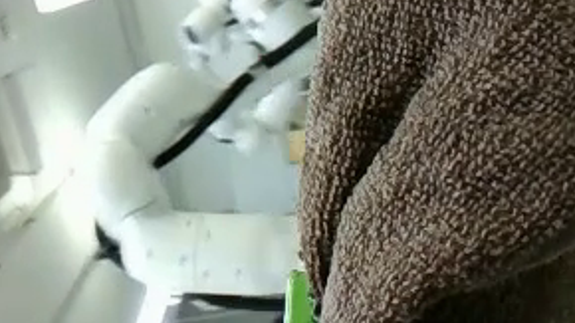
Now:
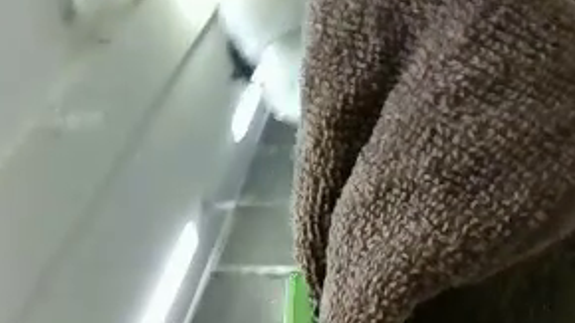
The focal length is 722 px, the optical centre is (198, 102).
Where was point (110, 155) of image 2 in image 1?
out of view
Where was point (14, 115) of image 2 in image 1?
out of view
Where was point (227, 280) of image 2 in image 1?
out of view
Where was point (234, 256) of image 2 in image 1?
out of view
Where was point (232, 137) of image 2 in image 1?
out of view
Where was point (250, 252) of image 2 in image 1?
out of view
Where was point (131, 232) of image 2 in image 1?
out of view
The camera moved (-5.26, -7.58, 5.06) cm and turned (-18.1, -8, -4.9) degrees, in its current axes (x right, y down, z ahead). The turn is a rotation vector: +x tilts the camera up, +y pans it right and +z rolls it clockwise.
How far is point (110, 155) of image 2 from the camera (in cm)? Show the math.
Match in image 1: out of view, so can't triangulate
Estimated depth ≈ 332.5 cm
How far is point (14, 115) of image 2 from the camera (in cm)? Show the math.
Match in image 1: out of view, so can't triangulate
Estimated depth ≈ 269.6 cm
